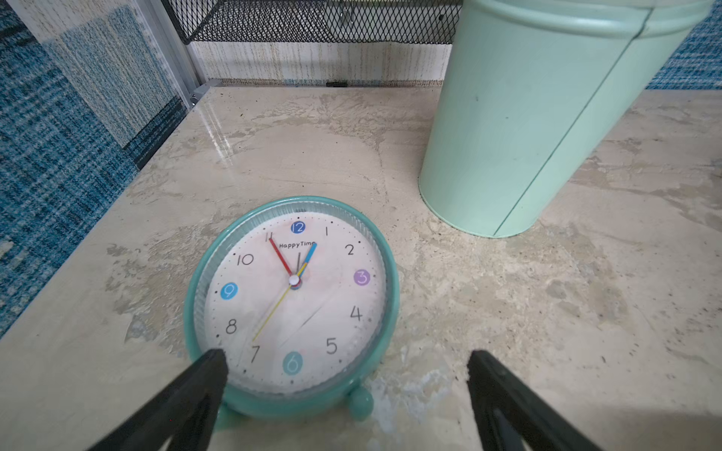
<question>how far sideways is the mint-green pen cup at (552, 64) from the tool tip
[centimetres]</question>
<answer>9.0 centimetres to the right, approximately.</answer>
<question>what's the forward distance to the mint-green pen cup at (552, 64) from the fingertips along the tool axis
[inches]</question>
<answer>Roughly 2.6 inches.</answer>
